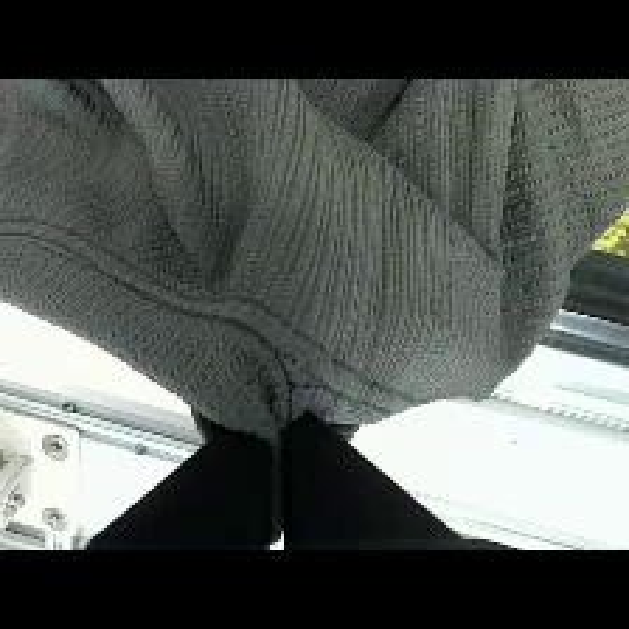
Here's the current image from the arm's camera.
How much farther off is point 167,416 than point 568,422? Seen from the camera, point 167,416 lies further off than point 568,422 by about 6.0 cm.
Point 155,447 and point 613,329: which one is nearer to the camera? Checking point 155,447 against point 613,329, the one with less depth is point 613,329.
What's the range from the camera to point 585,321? The distance between the lens and point 585,321 is 34.4 cm.
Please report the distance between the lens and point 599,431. The camera sees point 599,431 at a depth of 37.2 cm.
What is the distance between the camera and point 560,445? Point 560,445 is at a depth of 38.2 cm.
